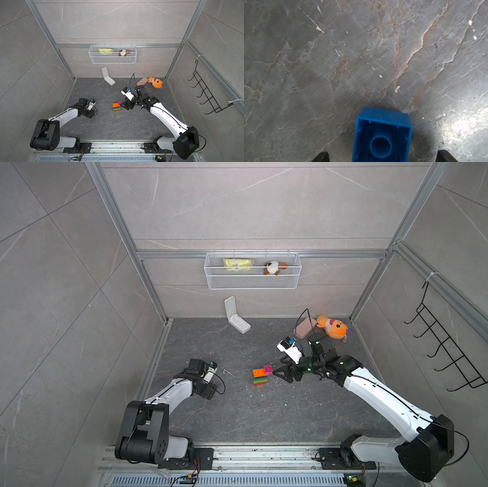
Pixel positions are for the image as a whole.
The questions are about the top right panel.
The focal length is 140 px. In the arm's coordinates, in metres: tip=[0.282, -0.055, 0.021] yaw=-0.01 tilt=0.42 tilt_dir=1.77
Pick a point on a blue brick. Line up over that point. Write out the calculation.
Blue brick: pixel (381, 144)
Where the gripper would land: (383, 161)
Gap right in the picture ≈ -0.001 m
Gap up in the picture ≈ 0.013 m
Picture right, in the arm's axes = (cos(yaw), sin(yaw)) = (cos(-0.01), sin(-0.01)) = (1.000, -0.010)
Picture up, in the arm's axes = (-sin(yaw), cos(yaw)) = (0.010, 1.000)
Move = gap right × picture right + gap up × picture up = -0.001 × (1.000, -0.010) + 0.013 × (0.010, 1.000) = (-0.001, 0.013) m
Goal = tip + move = (0.282, -0.055) + (-0.001, 0.013) = (0.281, -0.042) m
Length of the move = √((-0.001)² + 0.013²) = 0.013 m
Lined up already (within 0.02 m)? 0.013 < 0.02, so yes
